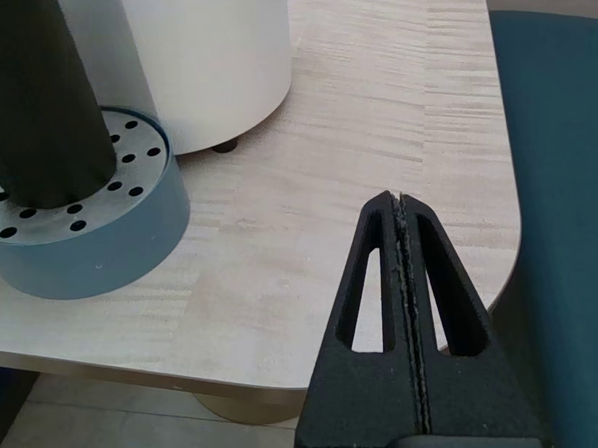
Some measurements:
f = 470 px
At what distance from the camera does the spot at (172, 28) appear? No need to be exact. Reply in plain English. Depth: 29 cm.
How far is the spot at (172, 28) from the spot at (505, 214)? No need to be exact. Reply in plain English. The distance is about 24 cm.
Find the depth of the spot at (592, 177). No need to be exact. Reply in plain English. About 69 cm from the camera.
